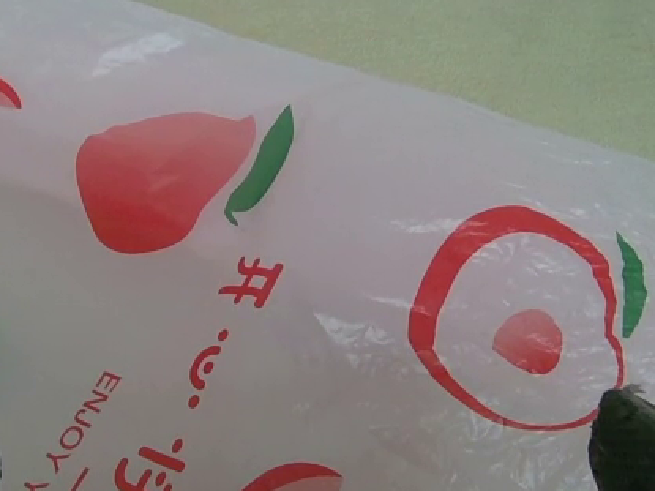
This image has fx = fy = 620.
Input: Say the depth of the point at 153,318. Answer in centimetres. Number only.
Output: 17.8
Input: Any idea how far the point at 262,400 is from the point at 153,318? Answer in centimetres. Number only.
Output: 4.1
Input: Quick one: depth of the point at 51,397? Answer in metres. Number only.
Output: 0.163
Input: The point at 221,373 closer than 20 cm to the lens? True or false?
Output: true
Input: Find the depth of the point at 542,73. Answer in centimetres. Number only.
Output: 24.7
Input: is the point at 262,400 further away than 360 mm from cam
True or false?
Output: false
